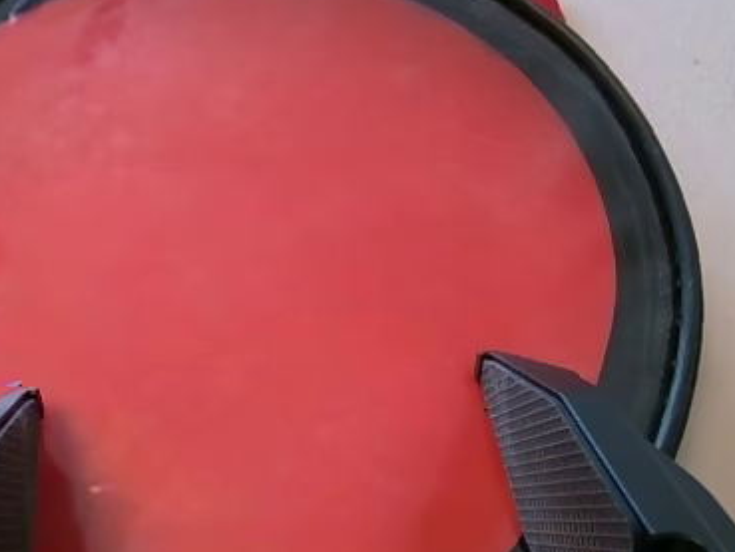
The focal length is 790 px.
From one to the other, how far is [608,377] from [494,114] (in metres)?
0.06

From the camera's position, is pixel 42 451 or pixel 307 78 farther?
pixel 307 78

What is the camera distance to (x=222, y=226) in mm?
137

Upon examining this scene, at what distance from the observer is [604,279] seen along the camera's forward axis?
0.14 metres

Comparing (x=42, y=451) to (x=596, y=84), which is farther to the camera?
(x=596, y=84)

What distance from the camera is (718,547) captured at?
0.253ft

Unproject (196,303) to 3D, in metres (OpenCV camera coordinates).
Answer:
(-0.029, 0.005, 0.129)

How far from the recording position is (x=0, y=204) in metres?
0.13

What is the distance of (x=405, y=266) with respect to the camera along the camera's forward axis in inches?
5.38

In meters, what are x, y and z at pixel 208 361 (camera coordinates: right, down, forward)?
(-0.026, 0.014, 0.123)

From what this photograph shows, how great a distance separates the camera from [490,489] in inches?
4.64

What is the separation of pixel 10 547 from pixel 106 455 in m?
0.03

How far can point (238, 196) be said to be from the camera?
0.14 metres

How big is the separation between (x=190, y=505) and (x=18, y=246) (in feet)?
0.18

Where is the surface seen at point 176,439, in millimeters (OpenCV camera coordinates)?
(-29, 25, 116)

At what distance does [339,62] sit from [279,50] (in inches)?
0.48

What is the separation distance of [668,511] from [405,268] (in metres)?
0.07

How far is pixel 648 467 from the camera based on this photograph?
0.09 meters

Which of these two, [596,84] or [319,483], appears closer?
[319,483]

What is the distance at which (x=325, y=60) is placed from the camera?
15.9 centimetres

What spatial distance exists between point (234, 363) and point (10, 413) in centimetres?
3.6
